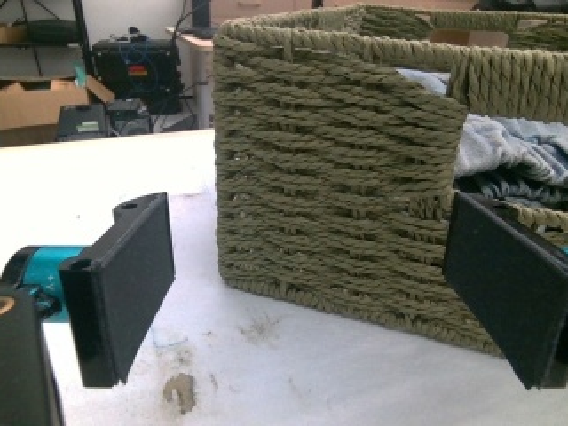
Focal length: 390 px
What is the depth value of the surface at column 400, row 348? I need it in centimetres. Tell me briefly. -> 17.0 cm or so.
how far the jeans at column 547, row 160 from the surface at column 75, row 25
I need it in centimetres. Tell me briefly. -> Best guess: 279.1 cm.
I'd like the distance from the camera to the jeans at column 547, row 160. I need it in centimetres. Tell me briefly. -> The jeans at column 547, row 160 sits about 20.8 cm away.
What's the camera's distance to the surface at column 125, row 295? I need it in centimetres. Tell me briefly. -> 7.3 cm from the camera.
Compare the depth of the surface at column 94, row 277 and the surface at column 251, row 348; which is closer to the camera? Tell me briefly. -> The surface at column 94, row 277, by the look of it.
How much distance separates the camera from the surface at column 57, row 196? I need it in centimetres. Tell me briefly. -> Depth: 28.2 cm.
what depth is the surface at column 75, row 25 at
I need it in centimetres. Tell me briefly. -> I'd estimate 232.6 cm.
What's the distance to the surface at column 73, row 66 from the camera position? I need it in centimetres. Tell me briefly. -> That's 254.8 cm.
